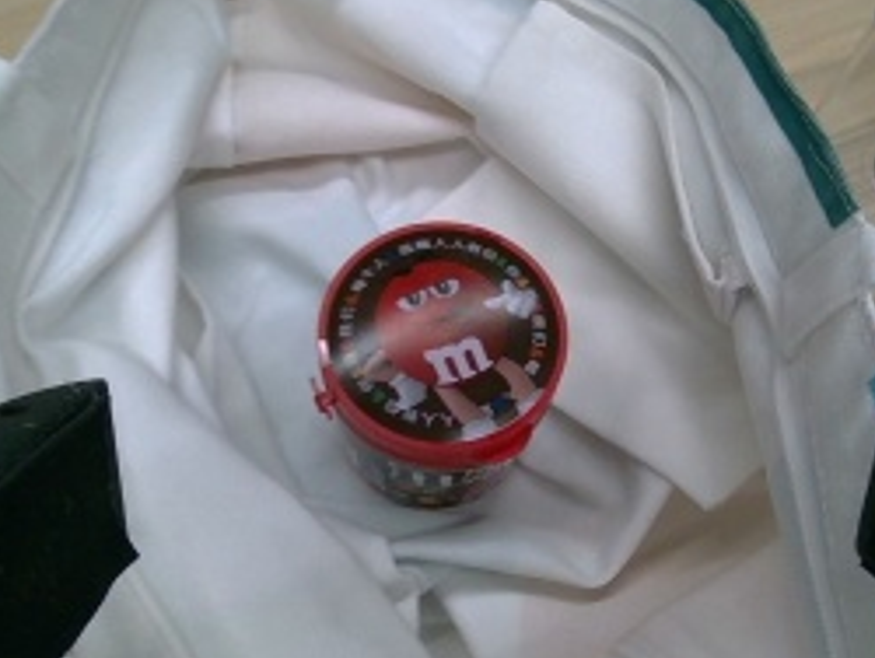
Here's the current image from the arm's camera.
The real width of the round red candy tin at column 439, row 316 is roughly 5.9 cm.
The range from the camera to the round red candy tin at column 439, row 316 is 19.2 cm.
